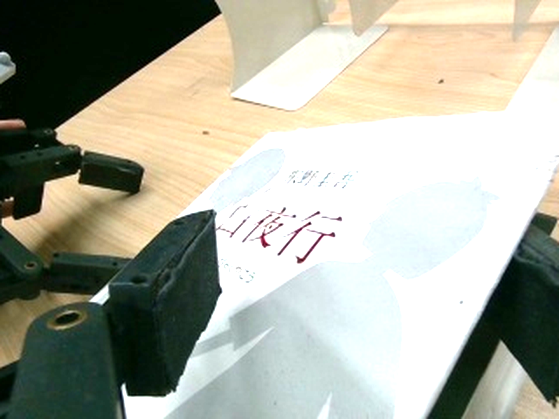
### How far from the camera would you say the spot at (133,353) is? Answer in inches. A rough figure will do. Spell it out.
Three inches.

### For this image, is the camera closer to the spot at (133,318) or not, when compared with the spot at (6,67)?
Yes.

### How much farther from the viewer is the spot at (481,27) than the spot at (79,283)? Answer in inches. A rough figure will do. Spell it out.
Three inches.

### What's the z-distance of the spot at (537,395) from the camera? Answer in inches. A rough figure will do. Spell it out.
Four inches.

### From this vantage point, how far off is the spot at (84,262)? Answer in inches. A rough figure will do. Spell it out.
Eight inches.

